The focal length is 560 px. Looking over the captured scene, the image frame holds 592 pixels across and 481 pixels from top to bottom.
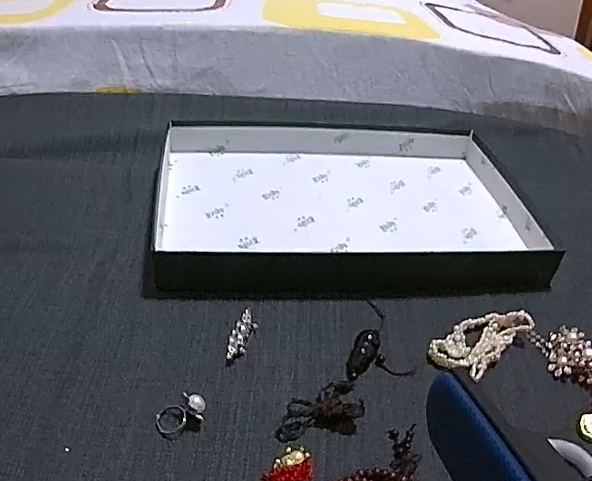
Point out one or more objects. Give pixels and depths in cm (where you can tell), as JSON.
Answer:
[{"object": "small ring", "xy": [179, 416]}, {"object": "slim silver brooch", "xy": [241, 334], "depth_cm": 35.2}]

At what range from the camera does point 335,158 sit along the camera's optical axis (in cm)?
56.7

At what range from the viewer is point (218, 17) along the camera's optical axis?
0.740 m

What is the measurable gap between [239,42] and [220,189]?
0.973ft

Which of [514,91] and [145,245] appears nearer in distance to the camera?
[145,245]

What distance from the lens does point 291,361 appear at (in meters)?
0.349

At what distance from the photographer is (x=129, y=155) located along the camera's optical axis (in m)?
0.545

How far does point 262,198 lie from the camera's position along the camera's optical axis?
0.492m

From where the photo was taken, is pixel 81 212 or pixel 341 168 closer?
pixel 81 212

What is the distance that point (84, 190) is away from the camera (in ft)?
1.574

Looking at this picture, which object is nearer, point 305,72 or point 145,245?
point 145,245

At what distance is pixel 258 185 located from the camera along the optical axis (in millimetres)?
510

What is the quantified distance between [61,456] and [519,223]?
1.378 ft

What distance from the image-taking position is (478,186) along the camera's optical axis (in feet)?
1.824

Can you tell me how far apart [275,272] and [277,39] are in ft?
1.396

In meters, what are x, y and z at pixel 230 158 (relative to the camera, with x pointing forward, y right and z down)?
(0.543, -0.063, -0.080)

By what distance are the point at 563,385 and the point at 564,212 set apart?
0.251 meters

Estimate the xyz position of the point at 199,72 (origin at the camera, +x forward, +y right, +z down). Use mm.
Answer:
(711, -123, -224)
